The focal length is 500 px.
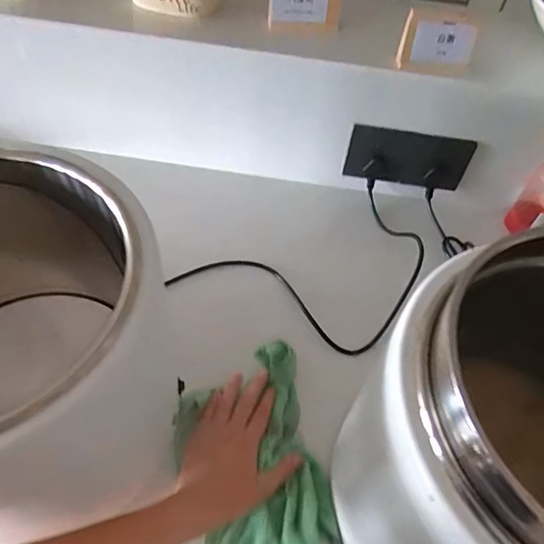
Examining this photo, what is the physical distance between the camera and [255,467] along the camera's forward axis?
49.9 centimetres

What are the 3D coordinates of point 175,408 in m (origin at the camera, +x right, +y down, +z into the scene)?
(-0.099, 0.140, 0.524)

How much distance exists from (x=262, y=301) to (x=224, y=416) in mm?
169

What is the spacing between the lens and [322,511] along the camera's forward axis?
493 mm

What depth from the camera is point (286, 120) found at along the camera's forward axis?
2.438ft

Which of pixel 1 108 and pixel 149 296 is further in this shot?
pixel 1 108

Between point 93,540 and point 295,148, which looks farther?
point 295,148

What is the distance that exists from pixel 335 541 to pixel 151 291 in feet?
1.172

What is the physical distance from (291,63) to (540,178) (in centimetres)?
38.2

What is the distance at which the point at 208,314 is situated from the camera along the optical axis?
0.647 m

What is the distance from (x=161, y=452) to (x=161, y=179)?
472 millimetres

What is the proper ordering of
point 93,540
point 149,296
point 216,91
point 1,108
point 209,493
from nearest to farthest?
point 93,540, point 209,493, point 149,296, point 216,91, point 1,108

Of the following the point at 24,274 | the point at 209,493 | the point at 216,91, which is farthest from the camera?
the point at 216,91

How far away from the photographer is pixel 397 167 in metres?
0.731

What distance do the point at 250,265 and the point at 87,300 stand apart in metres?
0.212

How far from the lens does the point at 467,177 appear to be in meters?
0.735

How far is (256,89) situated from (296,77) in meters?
0.060

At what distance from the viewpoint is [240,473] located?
1.613ft

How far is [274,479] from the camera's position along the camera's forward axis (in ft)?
1.628

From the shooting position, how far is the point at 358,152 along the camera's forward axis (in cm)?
72.0

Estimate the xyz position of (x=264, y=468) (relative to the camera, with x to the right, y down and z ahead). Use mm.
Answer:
(-7, 194, 500)

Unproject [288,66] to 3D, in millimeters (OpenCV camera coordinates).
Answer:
(21, -268, 653)

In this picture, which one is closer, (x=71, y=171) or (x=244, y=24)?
(x=71, y=171)
